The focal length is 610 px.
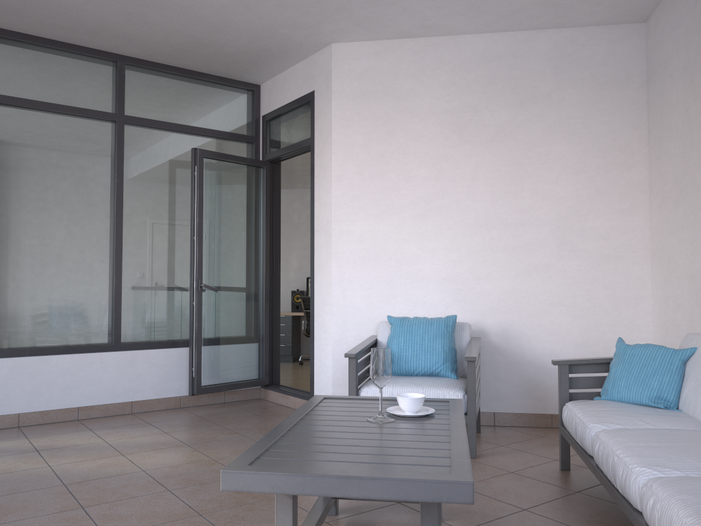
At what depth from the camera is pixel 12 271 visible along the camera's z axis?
175 inches

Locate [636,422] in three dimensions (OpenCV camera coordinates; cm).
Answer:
(127, 71, 269)

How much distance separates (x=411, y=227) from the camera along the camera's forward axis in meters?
4.56

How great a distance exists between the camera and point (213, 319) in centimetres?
507

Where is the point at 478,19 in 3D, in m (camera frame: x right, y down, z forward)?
(0.91, -1.72, 4.30)

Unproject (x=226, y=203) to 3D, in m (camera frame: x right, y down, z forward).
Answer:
(-1.06, -0.51, 5.20)

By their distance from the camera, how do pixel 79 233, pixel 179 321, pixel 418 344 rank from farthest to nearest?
pixel 179 321, pixel 79 233, pixel 418 344

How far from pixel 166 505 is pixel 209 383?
2.26 m

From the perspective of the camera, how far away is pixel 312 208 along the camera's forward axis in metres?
4.88

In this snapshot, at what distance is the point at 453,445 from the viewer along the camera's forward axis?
6.58 ft

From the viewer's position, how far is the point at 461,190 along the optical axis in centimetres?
451

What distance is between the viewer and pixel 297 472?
1.71 meters

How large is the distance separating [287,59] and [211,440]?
307cm

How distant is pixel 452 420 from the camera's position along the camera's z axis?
238 cm

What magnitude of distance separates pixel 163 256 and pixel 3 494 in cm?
247

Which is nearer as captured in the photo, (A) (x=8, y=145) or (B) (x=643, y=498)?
(B) (x=643, y=498)

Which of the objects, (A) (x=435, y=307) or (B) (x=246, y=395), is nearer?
(A) (x=435, y=307)

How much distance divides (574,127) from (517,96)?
0.47 metres

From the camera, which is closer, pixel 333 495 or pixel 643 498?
pixel 333 495

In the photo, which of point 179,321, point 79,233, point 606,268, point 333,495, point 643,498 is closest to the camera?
point 333,495

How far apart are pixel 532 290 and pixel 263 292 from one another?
2.33 metres

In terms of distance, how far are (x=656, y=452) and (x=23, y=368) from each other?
4.13m

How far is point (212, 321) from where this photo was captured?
5.06 m
